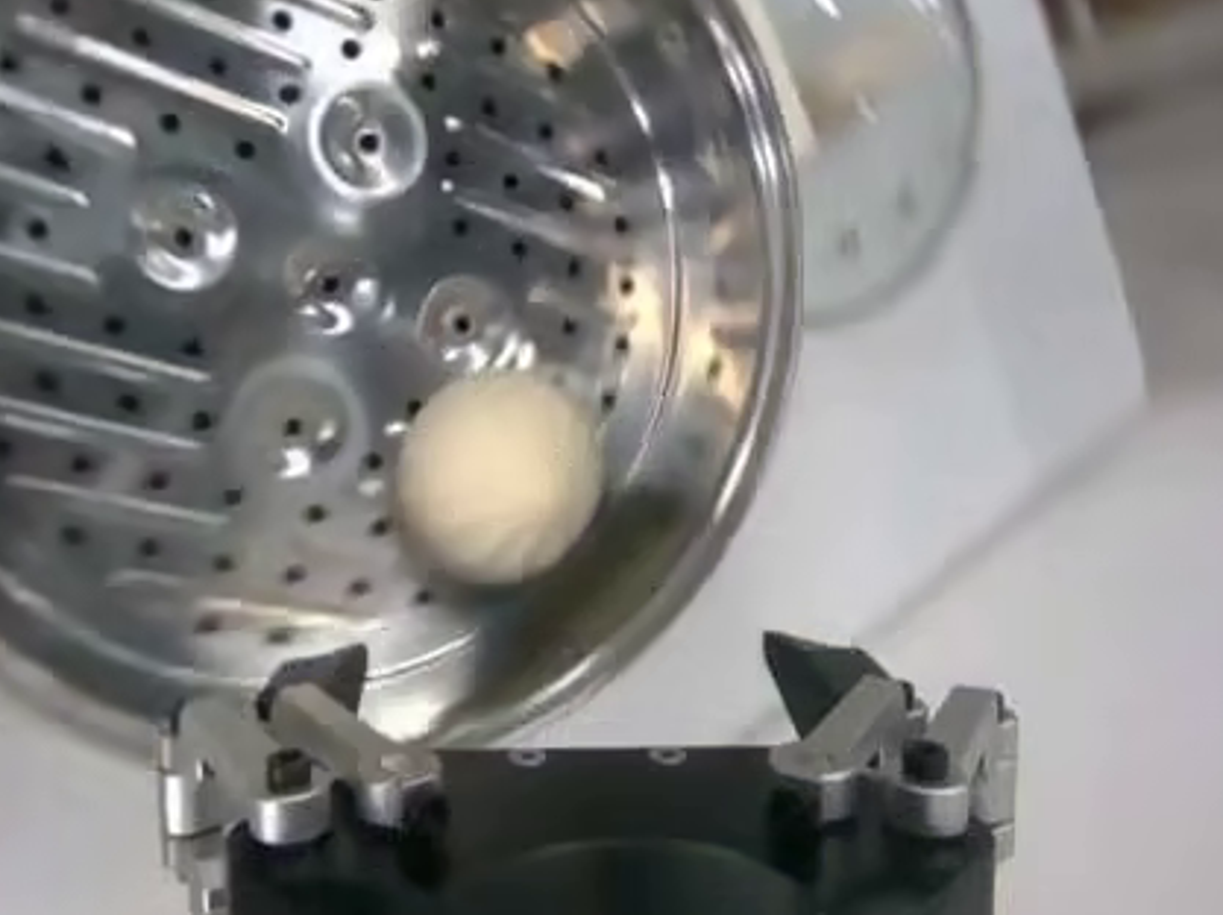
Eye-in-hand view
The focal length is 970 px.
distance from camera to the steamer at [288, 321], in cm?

33.2 cm.

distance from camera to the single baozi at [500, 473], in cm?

32.8 cm.

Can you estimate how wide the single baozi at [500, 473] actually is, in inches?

2.8 in.

